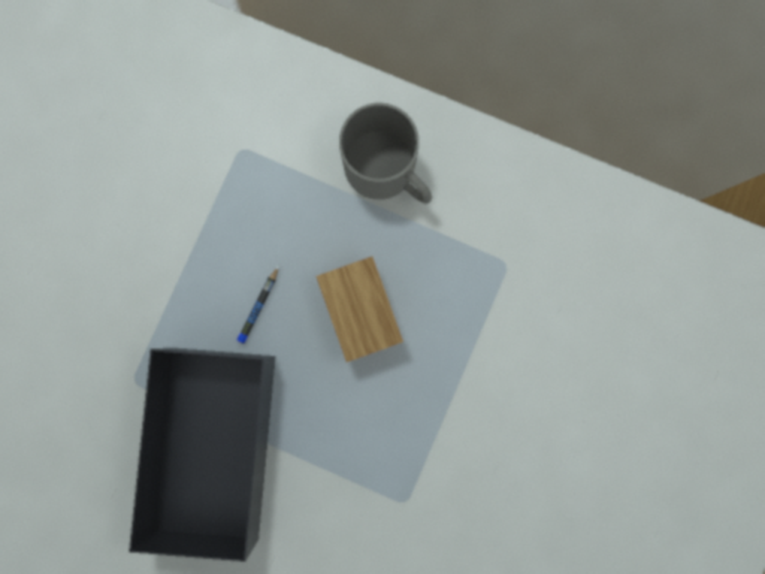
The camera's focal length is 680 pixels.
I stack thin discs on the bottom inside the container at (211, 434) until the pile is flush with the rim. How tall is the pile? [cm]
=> 7 cm.
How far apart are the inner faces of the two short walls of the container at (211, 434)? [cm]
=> 20 cm.
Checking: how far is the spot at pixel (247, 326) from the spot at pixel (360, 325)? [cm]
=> 14 cm.
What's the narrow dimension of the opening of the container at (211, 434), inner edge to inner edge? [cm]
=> 12 cm.
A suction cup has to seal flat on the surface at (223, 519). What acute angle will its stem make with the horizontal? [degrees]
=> 90 deg.
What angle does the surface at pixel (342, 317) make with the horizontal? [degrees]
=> 0 deg.
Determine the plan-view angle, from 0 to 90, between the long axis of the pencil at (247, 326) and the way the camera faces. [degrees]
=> 23 deg.
